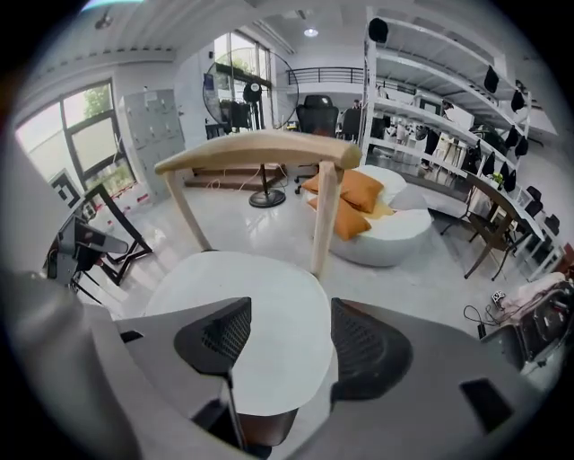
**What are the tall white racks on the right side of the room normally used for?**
They are normally used for storing or displaying things.

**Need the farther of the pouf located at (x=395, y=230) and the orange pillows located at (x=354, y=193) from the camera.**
The orange pillows

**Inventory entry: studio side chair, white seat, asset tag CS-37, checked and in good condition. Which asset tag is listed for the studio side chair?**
The studio side chair is listed under asset tag CS-37.

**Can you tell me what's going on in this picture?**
A wide-angle view from above a gripper shows a white-seated chair with a wooden top rail in a bright room with large windows, shelving and other furniture.

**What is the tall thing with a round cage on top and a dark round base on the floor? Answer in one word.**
Fan

